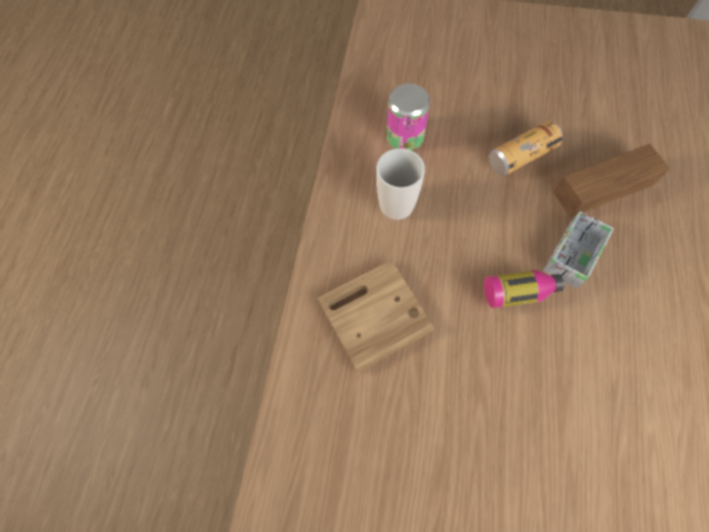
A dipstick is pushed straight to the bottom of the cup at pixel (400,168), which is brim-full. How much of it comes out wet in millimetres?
Around 111 millimeters.
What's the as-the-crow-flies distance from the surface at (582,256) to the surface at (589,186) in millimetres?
Around 124 millimeters.
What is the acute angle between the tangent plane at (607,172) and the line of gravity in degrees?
Around 90 deg.
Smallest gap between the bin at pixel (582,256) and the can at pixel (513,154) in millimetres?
Around 135 millimeters.
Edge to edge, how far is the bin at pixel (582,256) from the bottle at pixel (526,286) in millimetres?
Around 9 millimeters.
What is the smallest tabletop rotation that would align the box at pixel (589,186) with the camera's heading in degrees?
Around 72 deg.
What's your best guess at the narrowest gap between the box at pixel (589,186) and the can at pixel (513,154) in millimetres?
Around 68 millimeters.
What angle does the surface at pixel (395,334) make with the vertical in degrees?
Around 90 deg.
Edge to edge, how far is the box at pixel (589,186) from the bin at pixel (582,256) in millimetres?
Around 12 millimeters.
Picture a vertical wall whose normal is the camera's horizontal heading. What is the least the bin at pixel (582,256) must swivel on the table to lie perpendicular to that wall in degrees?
Around 38 deg.
